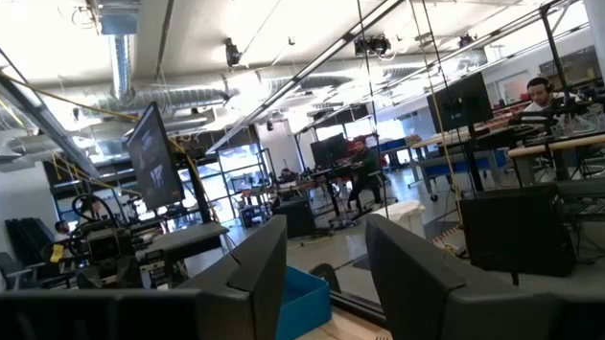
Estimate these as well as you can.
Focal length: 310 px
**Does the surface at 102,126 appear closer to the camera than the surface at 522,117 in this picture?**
No

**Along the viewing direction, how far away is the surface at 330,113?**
5.58m

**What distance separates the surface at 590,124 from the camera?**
2.26m

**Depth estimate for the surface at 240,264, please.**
0.07m

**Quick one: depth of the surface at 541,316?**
0.04m

